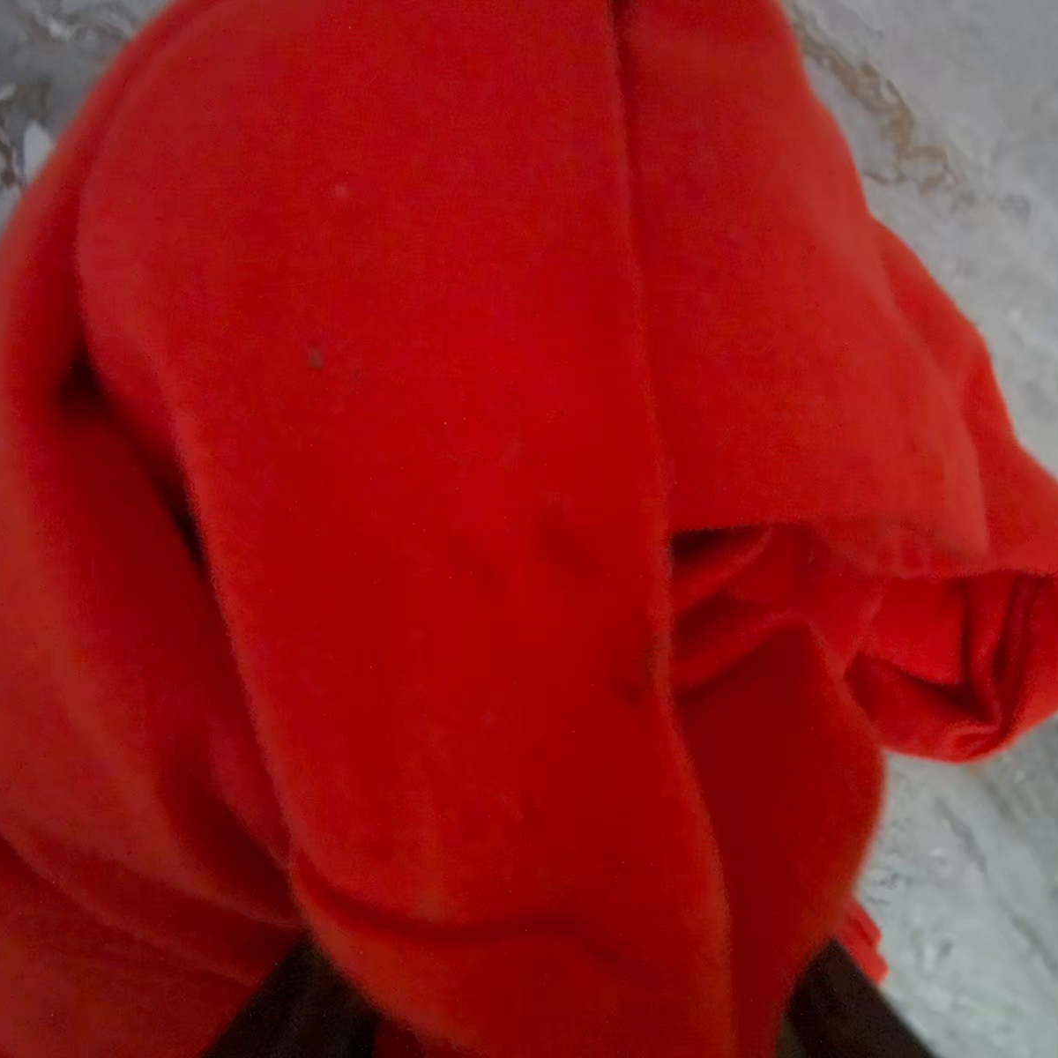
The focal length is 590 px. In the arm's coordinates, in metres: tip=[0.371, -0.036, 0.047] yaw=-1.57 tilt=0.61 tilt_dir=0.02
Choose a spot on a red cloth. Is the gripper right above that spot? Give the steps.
Red cloth: pixel (448, 302)
Spot straight below the gripper: (556, 815)
Offset right in the image ≈ -0.011 m
Offset up in the image ≈ 0.068 m
Image right, in the arm's axes = (cos(yaw), sin(yaw)) = (cos(-1.57), sin(-1.57)) = (0.001, -1.000)
Image up, in the arm's axes = (-sin(yaw), cos(yaw)) = (1.000, 0.001)
Move = offset right × image right + offset up × image up = -0.011 × (0.001, -1.000) + 0.068 × (1.000, 0.001) = (0.068, 0.011) m
Target = tip + move = (0.371, -0.036) + (0.068, 0.011) = (0.439, -0.025) m
Length of the move = √(0.068² + 0.011²) = 0.069 m
Lined up (within 0.02 m)? 0.069 ≥ 0.02, so no
